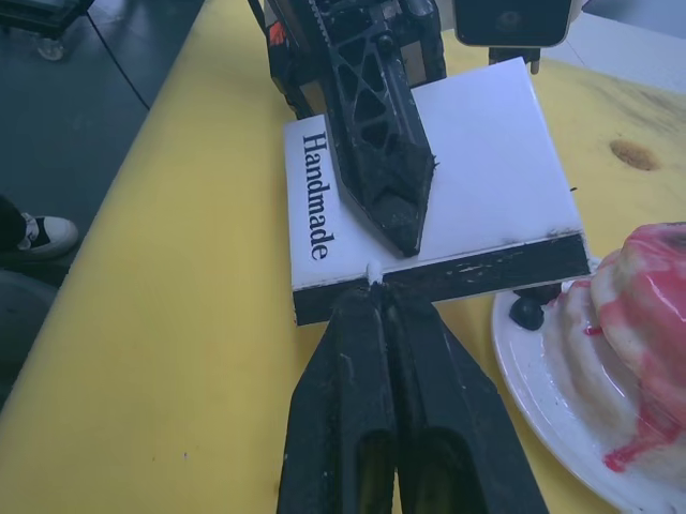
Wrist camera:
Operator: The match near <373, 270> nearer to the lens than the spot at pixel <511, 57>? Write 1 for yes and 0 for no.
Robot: 1
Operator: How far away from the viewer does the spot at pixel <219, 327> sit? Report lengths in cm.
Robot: About 15.7 centimetres
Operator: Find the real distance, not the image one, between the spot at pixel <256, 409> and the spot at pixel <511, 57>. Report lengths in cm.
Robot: About 16.5 centimetres
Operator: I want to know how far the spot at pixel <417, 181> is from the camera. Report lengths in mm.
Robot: About 118 millimetres
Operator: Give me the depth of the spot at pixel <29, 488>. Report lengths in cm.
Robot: About 11.5 centimetres
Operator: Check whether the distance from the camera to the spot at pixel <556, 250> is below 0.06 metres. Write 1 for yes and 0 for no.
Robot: 0
